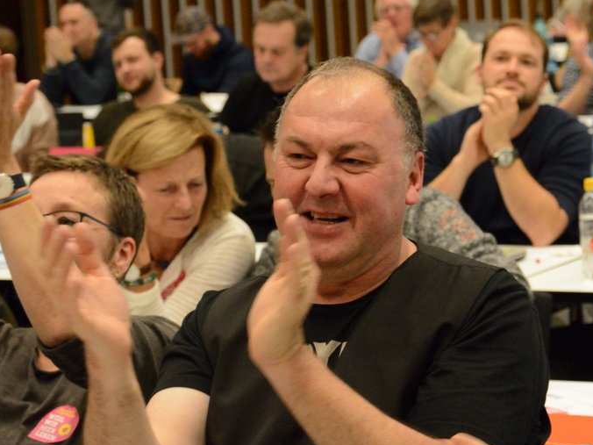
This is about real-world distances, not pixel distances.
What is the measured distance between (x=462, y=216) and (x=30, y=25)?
19454 mm

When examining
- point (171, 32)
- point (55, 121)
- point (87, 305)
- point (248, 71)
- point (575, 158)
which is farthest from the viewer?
point (171, 32)

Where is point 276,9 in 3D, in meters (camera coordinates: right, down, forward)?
(-0.11, -1.16, 12.51)

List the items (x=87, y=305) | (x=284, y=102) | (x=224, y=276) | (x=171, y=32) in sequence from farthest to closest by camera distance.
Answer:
1. (x=171, y=32)
2. (x=224, y=276)
3. (x=284, y=102)
4. (x=87, y=305)

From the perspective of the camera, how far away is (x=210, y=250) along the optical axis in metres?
6.45

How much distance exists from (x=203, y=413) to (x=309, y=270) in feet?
2.58

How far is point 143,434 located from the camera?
11.0 ft

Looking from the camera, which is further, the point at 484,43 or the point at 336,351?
the point at 484,43

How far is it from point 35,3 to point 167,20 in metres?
1.44

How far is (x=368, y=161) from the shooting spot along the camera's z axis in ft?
11.9

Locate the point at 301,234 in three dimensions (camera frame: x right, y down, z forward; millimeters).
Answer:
(6, 17, 3079)

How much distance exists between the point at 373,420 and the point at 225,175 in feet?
11.4

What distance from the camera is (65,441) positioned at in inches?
173

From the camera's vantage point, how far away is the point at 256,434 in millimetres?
3643

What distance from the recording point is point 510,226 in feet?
27.7

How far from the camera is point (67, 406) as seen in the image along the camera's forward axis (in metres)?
4.46

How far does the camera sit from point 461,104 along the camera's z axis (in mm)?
13672

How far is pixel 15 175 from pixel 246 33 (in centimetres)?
2037

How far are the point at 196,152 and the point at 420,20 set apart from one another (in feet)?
28.4

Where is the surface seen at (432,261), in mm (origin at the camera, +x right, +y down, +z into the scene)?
(229, 65, 3834)

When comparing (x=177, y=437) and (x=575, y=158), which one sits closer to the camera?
(x=177, y=437)

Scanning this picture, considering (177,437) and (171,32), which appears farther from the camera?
(171,32)

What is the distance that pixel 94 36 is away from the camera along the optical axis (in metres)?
19.2
